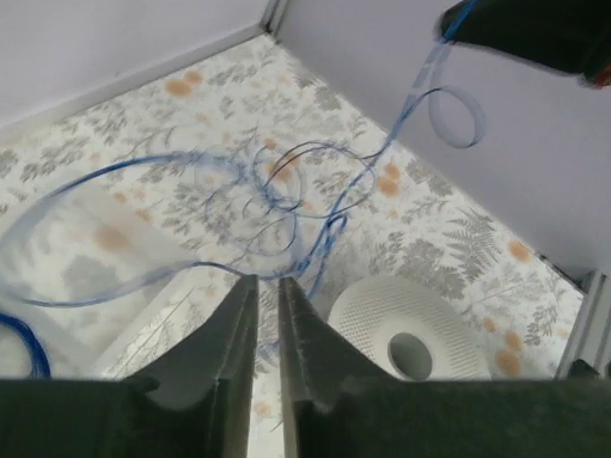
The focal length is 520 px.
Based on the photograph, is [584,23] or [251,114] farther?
[251,114]

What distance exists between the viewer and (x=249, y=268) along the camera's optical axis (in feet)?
2.070

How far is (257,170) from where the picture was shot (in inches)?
28.82

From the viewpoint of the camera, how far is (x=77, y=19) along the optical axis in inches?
23.40

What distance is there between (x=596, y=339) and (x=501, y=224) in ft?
0.719

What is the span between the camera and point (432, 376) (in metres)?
0.565

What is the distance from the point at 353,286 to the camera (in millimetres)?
590

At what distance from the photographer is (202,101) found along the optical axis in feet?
2.535

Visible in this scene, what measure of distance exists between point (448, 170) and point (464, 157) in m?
0.039

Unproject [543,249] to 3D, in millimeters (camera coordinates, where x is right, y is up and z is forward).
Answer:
(417, -35, 927)

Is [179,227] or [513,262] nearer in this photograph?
[179,227]

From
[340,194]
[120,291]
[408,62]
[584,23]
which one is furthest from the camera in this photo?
[408,62]

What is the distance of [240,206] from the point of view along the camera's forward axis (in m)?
0.683

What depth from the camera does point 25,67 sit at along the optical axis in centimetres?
58.0

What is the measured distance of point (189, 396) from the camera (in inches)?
2.59

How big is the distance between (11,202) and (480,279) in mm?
637

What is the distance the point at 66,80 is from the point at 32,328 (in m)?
0.336

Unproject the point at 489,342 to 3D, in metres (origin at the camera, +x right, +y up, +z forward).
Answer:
(0.248, -0.153, 0.712)

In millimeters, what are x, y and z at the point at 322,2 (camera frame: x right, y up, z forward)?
(29, 407, 918)

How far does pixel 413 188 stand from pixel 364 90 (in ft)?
0.764

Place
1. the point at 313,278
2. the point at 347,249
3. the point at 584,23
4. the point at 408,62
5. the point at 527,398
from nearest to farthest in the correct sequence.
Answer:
the point at 527,398, the point at 584,23, the point at 313,278, the point at 347,249, the point at 408,62

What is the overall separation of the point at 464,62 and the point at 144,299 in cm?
62.3

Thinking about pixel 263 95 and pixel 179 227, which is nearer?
pixel 179 227
